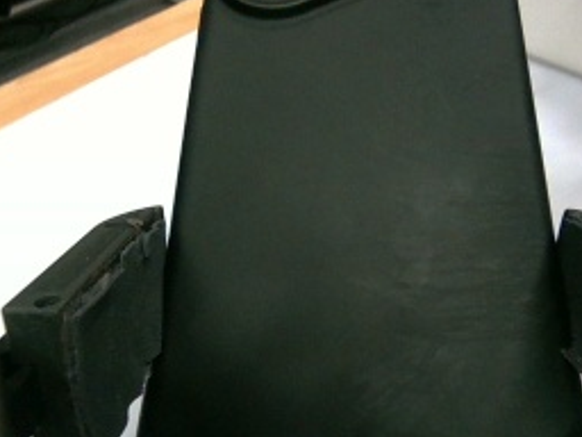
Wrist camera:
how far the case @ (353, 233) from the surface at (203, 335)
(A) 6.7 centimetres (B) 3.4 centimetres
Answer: B
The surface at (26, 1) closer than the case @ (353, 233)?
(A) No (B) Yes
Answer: A
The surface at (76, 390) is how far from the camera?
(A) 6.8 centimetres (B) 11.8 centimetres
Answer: A
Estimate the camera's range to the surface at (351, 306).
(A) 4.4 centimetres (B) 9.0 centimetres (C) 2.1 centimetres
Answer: B
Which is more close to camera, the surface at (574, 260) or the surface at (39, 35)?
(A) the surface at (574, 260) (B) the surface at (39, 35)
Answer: A
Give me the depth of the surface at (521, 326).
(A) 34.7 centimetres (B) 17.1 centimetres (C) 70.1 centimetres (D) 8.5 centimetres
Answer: D
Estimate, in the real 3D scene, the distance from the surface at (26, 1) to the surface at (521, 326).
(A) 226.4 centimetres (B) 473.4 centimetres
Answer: A
